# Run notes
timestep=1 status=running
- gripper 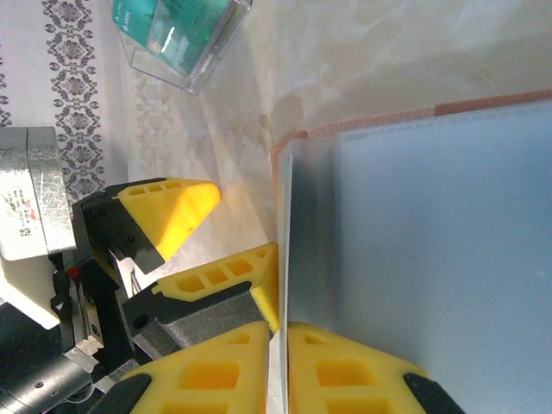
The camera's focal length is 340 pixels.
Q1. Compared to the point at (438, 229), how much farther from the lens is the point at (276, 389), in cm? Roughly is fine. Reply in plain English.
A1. From the viewpoint, the point at (276, 389) is farther than the point at (438, 229) by approximately 10cm.

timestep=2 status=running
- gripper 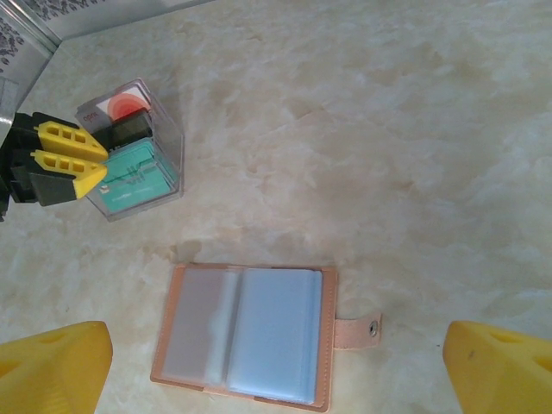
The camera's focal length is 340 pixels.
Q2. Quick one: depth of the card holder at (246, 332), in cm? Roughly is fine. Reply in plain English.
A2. The distance between the camera and the card holder at (246, 332) comes out to 27cm.

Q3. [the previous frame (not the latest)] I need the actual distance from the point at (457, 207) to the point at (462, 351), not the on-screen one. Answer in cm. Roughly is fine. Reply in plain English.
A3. The straight-line distance between the point at (457, 207) and the point at (462, 351) is 4cm.

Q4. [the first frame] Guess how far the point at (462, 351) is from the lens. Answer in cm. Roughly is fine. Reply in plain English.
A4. From where the picture was taken, the point at (462, 351) is about 9cm away.

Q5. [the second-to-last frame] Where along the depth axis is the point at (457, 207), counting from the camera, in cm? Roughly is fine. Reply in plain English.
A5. Judging by eye, the point at (457, 207) is 9cm from the camera.

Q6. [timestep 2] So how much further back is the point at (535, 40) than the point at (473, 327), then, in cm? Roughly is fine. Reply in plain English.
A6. Along the optical axis, the point at (535, 40) is offset behind the point at (473, 327) by 22cm.

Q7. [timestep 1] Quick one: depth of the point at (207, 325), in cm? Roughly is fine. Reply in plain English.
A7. Judging by eye, the point at (207, 325) is 13cm from the camera.

